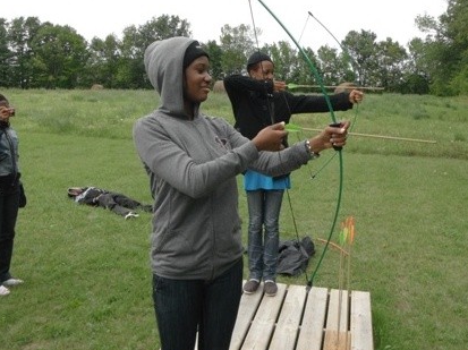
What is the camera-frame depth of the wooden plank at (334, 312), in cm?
332.2
